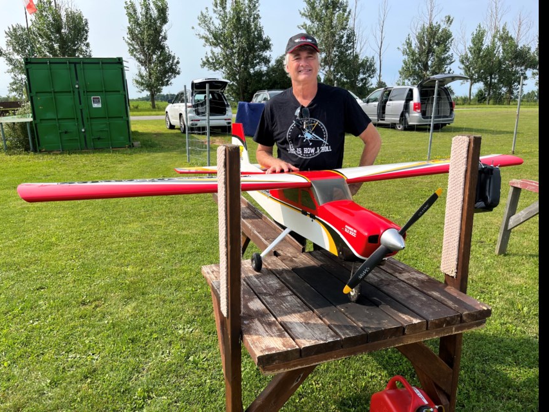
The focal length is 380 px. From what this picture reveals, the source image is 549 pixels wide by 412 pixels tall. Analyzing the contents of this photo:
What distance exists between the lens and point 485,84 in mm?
49787

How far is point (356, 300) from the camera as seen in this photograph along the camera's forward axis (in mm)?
2213

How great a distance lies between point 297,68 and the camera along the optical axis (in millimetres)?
3000

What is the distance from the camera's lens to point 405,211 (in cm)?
715

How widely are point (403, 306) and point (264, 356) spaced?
3.05 ft

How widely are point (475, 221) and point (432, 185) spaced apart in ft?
8.99

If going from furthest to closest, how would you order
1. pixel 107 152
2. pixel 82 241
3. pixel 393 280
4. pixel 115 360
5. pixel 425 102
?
pixel 425 102 > pixel 107 152 > pixel 82 241 > pixel 115 360 > pixel 393 280

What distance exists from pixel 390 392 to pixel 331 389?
2.31ft

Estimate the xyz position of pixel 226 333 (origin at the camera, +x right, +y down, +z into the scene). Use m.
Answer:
(-0.27, 0.70, 2.07)

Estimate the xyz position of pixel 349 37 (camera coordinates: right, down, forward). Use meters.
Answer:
(8.49, -19.01, 42.77)

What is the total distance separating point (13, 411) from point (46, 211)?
535 centimetres

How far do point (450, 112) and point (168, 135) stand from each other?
13.3 m

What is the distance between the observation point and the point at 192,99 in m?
16.5

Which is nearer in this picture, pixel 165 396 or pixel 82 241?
pixel 165 396

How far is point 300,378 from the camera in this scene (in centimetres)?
214

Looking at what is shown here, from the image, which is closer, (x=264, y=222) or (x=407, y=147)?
(x=264, y=222)

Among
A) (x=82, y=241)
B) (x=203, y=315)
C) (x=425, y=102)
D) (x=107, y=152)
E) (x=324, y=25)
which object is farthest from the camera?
(x=324, y=25)

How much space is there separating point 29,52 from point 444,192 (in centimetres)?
4250

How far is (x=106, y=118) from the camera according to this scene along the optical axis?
45.8ft

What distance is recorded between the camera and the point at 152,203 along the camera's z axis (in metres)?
7.73

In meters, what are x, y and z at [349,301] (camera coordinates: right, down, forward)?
(0.44, 0.56, 2.23)

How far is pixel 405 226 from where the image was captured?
2205 mm

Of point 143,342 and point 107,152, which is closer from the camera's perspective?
point 143,342
